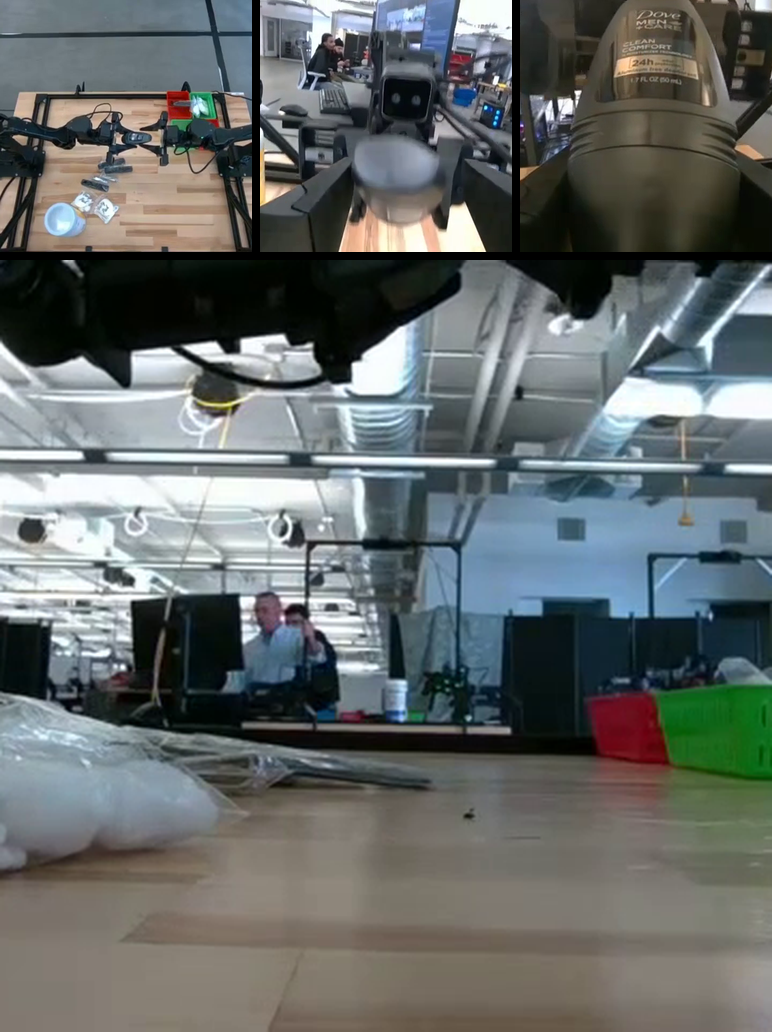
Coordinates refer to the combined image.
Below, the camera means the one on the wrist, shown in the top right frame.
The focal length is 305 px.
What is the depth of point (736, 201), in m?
0.078
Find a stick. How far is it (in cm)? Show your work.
Position in the image: (654, 50)
Opposite edges: (571, 128), (736, 128)
Size in pixels = 736 - 571 = 165 px
Physical size ≈ 4.6 cm
Depth = focal length * physical size / size in pixels = 305 * 4.6 / 165 = 8.5 cm
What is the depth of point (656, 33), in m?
0.088
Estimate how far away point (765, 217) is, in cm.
7.1
